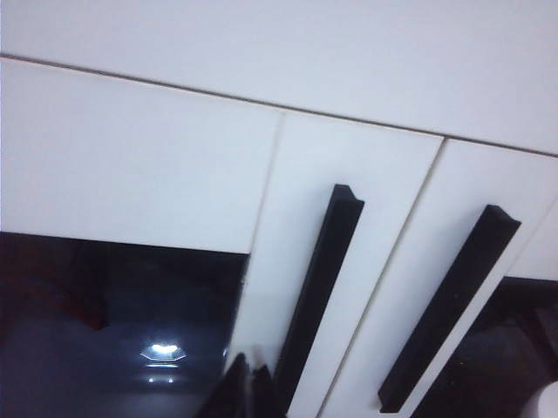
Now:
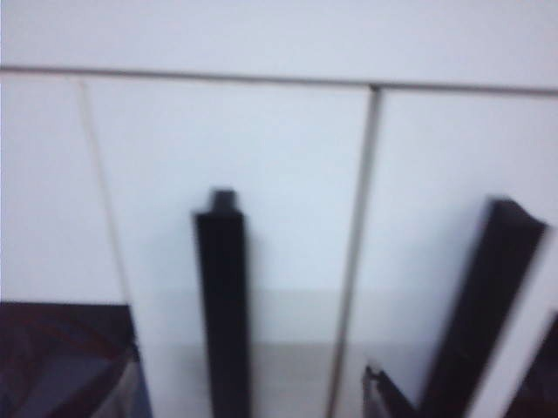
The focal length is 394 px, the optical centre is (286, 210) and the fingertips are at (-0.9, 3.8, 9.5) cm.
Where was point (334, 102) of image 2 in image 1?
[422, 142]
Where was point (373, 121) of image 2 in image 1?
[438, 156]
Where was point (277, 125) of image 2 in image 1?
[387, 151]
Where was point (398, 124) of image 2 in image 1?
[451, 159]
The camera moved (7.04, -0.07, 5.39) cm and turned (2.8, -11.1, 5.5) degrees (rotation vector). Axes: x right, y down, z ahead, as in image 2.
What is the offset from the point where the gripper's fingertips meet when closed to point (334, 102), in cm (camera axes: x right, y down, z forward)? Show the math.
Same point in image 1: (422, 142)
Lens distortion: small
Without the rotation = (422, 142) rotated by (-2.8, 11.1, -5.5) degrees = (506, 139)
Parallax in x = 506 - 334 = 172 px
Pixels from centre = 506 - 286 = 220 px
Depth = (focal length * move right - pixels from centre * move ahead) / parallax = (394 * 7.04 - 220 * 5.39) / 172 = (2773.76 - 1185.8) / 172 = 1587.96 / 172 = 9.2 cm
Right of the camera = (x - centre x) * depth / focal length = (334 - 286) * 9.2 / 394 = 1.1 cm
Down from the camera = (y - centre y) * depth / focal length = (102 - 210) * 9.2 / 394 = -2.5 cm
Offset = (right, down, depth) - fingertips = (1.1, -2.5, 9.2) - (-0.9, 3.8, 9.5) = (2.0, -6.3, -0.3) cm
Is that point where the fingertips would close? no
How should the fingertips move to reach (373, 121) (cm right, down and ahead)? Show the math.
Same point in image 1: (438, 156)
Lens distortion: small
Without the rotation = (438, 156) rotated by (-2.8, 11.1, -5.5) degrees = (527, 152)
Parallax in x = 527 - 373 = 154 px
Pixels from centre = 527 - 286 = 241 px
Depth = (focal length * move right - pixels from centre * move ahead) / parallax = (394 * 7.04 - 241 * 5.39) / 154 = (2773.76 - 1298.99) / 154 = 1474.77 / 154 = 9.6 cm
Right of the camera = (x - centre x) * depth / focal length = (373 - 286) * 9.6 / 394 = 2.1 cm
Down from the camera = (y - centre y) * depth / focal length = (121 - 210) * 9.6 / 394 = -2.2 cm
Offset = (right, down, depth) - fingertips = (2.1, -2.2, 9.6) - (-0.9, 3.8, 9.5) = (3.0, -6.0, 0.1) cm
Is that point where the fingertips would close? no
